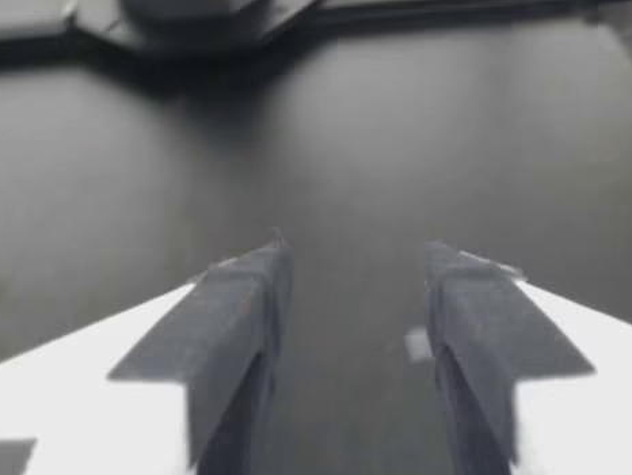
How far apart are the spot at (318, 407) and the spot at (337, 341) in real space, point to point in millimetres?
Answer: 42 mm
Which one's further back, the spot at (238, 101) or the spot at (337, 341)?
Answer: the spot at (238, 101)
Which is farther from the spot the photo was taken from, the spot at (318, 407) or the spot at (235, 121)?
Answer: the spot at (235, 121)
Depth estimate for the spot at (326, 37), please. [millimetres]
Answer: 656 mm
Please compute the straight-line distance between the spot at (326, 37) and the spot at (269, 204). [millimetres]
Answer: 183 mm
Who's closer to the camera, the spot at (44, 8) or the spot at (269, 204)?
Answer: the spot at (269, 204)
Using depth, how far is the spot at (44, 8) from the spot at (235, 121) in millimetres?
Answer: 217 mm
